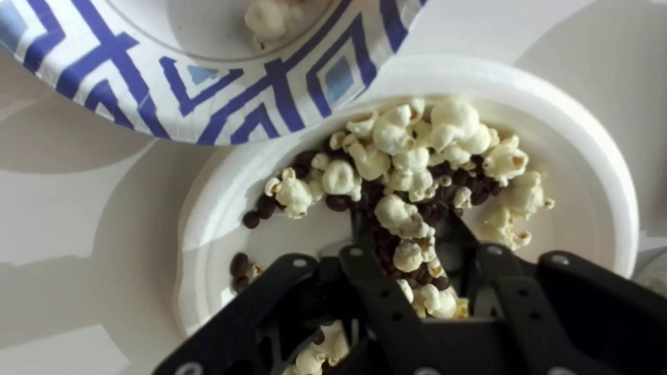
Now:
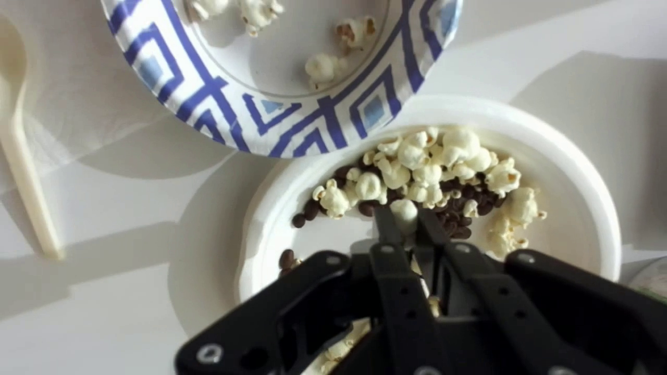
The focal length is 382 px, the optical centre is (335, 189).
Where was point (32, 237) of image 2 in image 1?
out of view
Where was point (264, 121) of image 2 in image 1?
[190, 95]
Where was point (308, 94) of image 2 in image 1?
[252, 57]
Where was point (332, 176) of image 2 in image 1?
[290, 164]
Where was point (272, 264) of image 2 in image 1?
[222, 271]
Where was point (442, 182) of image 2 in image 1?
[429, 168]
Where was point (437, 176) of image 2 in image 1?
[424, 161]
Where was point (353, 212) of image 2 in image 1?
[319, 208]
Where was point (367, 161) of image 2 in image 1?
[334, 145]
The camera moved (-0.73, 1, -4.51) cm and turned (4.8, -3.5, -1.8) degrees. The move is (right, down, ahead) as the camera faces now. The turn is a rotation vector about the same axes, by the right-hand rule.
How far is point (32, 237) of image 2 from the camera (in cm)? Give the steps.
Same point in image 1: out of view, so can't triangulate
Estimated depth: about 23.8 cm
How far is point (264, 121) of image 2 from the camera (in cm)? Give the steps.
Same point in image 1: (190, 95)
Lens distortion: small
Without the rotation = (190, 95) rotated by (-4.8, 3.5, 1.8) degrees = (221, 126)
Parallax in x = 221 - 264 = -43 px
Pixels from centre = 221 - 335 = -114 px
Depth = (focal length * move right - pixels from centre * move ahead) / parallax = (382 * (-0.73) - (-114) * (-4.51)) / (-43) = (-278.86 - 514.14) / (-43) = -793 / (-43) = 18.4 cm
